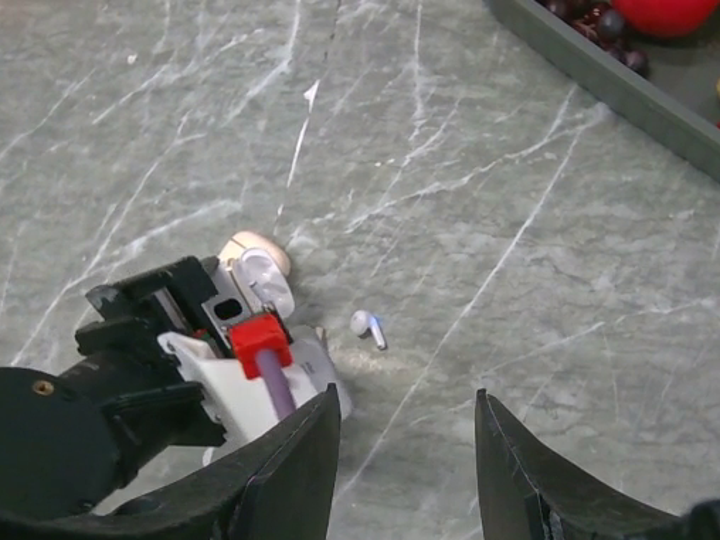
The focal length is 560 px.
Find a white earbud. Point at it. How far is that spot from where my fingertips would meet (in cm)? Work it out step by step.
Where the fingertips would meet: pixel (404, 406), depth: about 14.9 cm
White earbud: pixel (364, 325), depth: about 39.7 cm
Ahead = object depth - fingertip depth = 39.7 - 14.9 = 24.8 cm
Right of the fingertips: about -3.7 cm
Down from the fingertips: about -2.7 cm
Total distance = sqrt(ahead^2 + right^2 + down^2) = sqrt(24.8^2 + (-3.7)^2 + (-2.7)^2) = 25.2 cm
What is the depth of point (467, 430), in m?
0.382
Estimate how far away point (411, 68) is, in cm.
45.3
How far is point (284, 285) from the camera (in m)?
0.382
